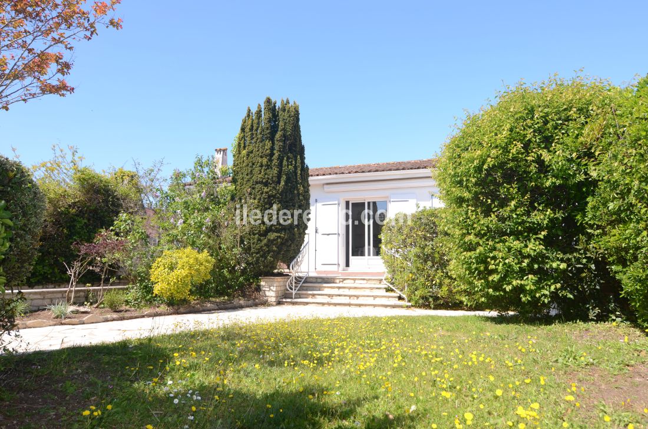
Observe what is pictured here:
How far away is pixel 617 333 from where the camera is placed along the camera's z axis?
5.20 m

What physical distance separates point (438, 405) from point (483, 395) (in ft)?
1.65

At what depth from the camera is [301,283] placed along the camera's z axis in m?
12.0

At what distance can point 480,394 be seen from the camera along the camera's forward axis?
11.3 ft

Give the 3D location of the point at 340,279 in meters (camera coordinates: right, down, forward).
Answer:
(0.55, 2.15, 12.22)

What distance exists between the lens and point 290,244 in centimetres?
1166

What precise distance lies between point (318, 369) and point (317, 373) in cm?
13

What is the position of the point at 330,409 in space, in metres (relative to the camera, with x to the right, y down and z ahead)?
(0.05, 1.70, 3.21)

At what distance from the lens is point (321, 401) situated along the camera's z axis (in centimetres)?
338

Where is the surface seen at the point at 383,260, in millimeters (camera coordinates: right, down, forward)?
(1783, 1362, 11039)

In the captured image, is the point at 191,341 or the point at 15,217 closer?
the point at 15,217

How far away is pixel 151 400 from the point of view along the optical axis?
3318 mm

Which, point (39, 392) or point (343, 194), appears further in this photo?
point (343, 194)

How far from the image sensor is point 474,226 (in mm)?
6656

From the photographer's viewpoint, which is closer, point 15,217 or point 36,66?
point 15,217

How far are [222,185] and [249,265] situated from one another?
9.48ft

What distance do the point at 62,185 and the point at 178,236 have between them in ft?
16.1

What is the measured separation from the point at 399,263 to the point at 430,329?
4120 millimetres

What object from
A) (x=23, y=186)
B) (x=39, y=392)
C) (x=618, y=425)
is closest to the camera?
(x=618, y=425)

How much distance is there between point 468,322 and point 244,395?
195 inches

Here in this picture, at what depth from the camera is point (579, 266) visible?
624 cm

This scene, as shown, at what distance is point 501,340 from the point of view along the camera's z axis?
543 cm

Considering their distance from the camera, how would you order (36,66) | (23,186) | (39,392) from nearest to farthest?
(39,392) → (23,186) → (36,66)
